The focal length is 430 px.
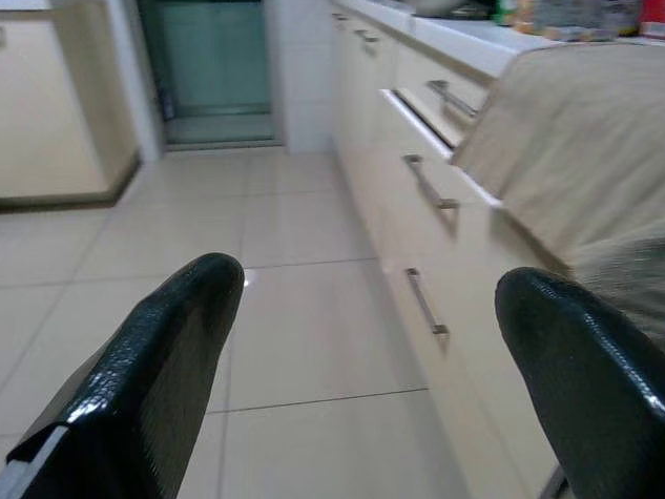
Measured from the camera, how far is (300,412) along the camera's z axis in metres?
0.948

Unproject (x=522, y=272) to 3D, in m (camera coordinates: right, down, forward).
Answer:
(0.040, 0.005, 0.089)

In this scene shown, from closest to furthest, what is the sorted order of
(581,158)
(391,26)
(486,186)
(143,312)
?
(143,312), (581,158), (486,186), (391,26)

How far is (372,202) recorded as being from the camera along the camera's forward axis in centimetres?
132.7

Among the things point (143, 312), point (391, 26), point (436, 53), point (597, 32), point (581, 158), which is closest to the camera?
point (143, 312)

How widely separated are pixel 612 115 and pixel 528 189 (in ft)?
0.304

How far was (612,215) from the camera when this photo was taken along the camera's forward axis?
11.71 inches

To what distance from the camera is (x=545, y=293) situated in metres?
0.081

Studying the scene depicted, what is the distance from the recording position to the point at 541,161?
0.391 meters

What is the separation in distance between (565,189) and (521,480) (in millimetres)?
393

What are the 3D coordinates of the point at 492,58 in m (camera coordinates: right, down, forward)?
(0.197, -0.236, 0.526)

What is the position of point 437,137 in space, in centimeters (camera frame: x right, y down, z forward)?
(18.4, -19.6, 74.6)

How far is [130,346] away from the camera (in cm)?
6.4

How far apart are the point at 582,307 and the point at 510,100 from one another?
1.426 ft

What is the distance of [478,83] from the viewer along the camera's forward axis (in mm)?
579

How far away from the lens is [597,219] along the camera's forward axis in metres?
0.310

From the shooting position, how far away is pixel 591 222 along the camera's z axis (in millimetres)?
313

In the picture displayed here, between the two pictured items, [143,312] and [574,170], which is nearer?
[143,312]

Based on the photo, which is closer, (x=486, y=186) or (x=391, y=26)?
(x=486, y=186)

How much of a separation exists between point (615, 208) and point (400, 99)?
69.7cm

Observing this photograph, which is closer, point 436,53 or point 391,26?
point 436,53

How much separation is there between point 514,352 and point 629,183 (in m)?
0.265

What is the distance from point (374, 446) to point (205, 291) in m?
0.895
